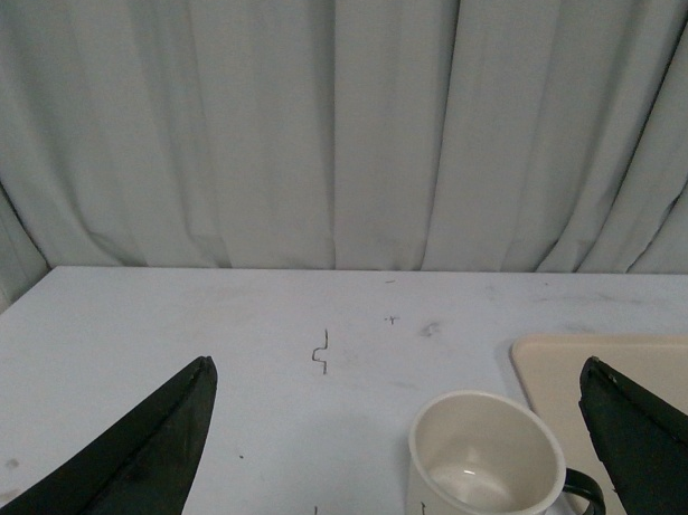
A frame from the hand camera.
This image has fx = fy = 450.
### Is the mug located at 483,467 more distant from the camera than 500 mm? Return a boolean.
false

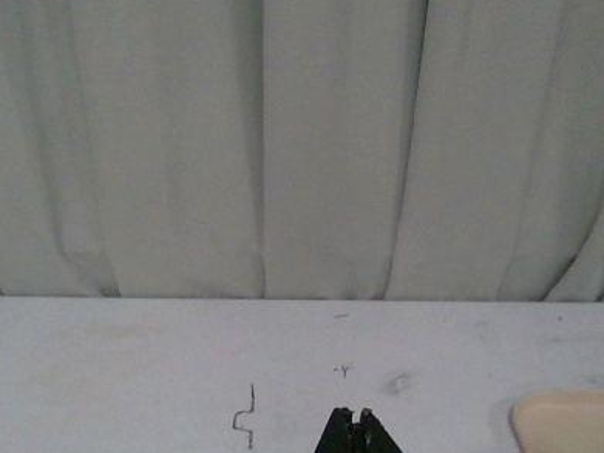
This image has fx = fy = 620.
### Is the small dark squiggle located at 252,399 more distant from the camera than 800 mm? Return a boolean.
false

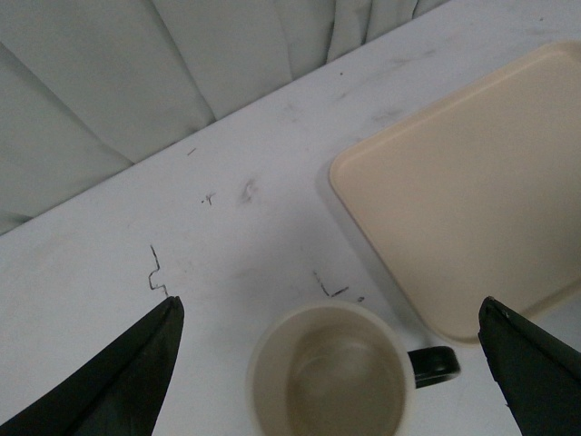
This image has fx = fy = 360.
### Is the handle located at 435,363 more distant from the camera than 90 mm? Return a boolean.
true

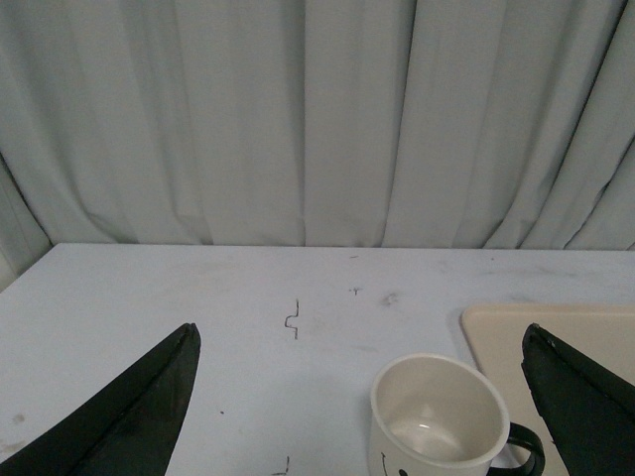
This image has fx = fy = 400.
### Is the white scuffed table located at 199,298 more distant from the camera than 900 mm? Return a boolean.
false

